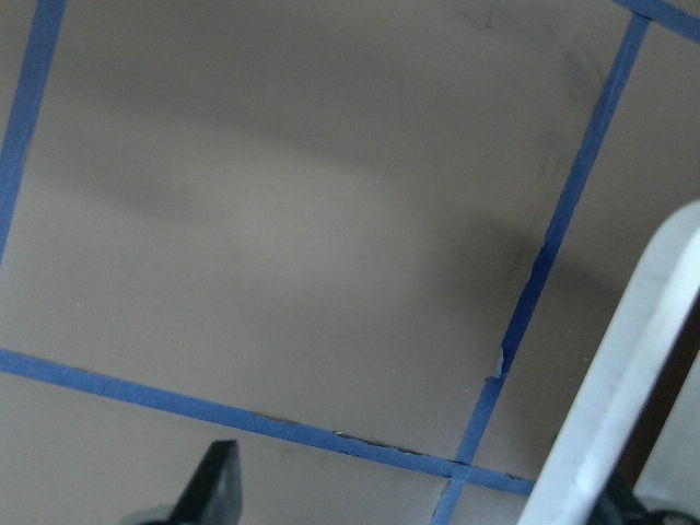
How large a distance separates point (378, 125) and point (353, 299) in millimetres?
81

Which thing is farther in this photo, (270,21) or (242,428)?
(242,428)

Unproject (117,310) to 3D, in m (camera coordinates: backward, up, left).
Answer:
(-0.226, -0.023, 0.107)

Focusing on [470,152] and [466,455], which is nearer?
[470,152]

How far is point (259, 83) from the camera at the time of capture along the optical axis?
0.216m

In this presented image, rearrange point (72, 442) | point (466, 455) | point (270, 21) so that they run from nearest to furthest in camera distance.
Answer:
point (270, 21), point (72, 442), point (466, 455)

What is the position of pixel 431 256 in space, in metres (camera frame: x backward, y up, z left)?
(-0.242, 0.001, -0.036)

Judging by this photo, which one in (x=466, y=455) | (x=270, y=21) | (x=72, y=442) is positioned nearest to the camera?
(x=270, y=21)

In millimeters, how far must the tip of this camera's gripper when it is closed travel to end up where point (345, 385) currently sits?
90

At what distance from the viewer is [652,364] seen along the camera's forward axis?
12.1cm

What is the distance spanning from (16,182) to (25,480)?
5.45 inches

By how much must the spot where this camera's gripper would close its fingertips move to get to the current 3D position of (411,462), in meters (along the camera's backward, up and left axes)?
(-0.102, -0.045, -0.018)

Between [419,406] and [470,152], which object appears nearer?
[470,152]

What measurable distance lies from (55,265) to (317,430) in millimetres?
142

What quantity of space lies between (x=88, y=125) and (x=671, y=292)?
21.6 cm

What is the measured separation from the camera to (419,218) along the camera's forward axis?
9.36 inches

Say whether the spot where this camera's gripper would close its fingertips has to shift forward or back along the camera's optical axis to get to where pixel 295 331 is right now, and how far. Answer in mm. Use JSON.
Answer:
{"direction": "forward", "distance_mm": 80}

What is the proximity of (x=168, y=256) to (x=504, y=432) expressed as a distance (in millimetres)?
191

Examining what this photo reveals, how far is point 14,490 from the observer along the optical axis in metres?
0.234

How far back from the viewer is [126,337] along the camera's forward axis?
0.229 meters

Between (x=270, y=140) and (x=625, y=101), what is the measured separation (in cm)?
16.9

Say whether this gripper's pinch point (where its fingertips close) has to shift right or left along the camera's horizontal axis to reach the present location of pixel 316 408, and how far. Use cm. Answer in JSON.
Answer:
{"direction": "left", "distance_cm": 3.0}

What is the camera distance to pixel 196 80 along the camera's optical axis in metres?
0.212

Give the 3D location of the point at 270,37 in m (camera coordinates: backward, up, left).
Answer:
(-0.213, 0.094, 0.036)

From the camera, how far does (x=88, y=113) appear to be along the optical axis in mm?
208

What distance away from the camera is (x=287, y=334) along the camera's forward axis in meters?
0.239

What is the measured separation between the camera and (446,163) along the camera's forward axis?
23.5cm
